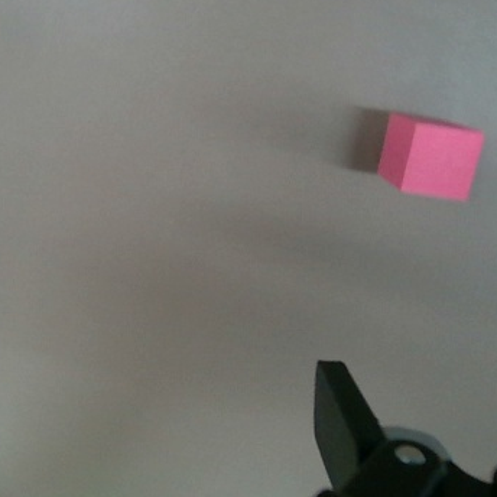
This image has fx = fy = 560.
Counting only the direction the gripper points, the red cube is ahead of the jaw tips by 12.1 in.
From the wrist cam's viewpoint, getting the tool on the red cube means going up.
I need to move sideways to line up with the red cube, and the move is 8.4 in to the right.
